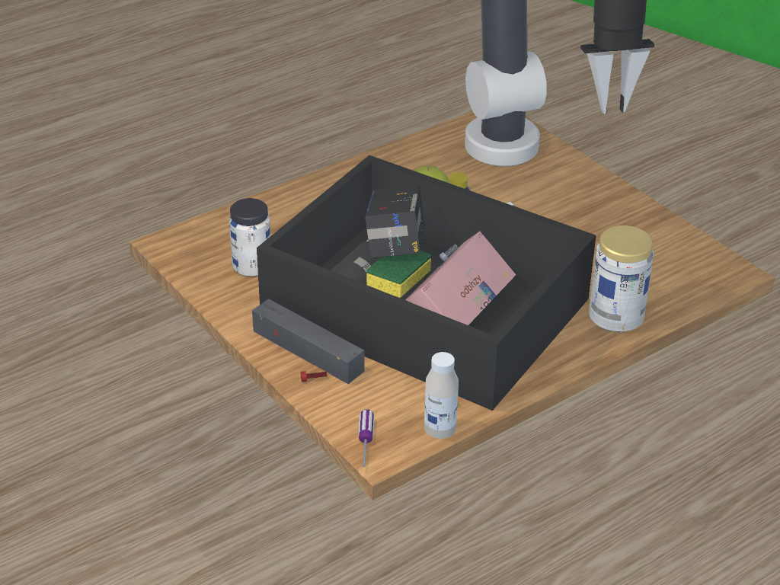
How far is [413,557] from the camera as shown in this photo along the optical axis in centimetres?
290.1

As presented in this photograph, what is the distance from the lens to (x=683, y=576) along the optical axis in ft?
9.42

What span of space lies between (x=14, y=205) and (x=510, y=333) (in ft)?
7.43

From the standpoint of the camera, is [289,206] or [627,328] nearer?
[627,328]

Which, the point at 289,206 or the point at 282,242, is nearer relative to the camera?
the point at 282,242

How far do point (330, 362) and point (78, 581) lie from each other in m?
1.07

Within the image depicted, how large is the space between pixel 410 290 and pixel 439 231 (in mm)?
197

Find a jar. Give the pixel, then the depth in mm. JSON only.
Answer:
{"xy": [247, 234], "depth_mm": 2181}

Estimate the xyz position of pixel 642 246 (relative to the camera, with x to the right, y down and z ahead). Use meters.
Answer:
(0.362, -0.066, 2.068)

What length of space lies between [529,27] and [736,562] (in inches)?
90.86

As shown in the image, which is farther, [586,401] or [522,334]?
[586,401]

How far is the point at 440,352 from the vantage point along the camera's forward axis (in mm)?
1910

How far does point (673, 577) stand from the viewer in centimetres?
286.7

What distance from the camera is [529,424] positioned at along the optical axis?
3214mm

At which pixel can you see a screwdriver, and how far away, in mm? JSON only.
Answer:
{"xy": [366, 429], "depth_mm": 1942}

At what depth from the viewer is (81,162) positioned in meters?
4.04

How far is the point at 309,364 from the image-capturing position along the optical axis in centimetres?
207.5

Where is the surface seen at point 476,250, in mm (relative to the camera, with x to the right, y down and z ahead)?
(130, -63, 2160)

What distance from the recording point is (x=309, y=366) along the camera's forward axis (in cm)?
207.2
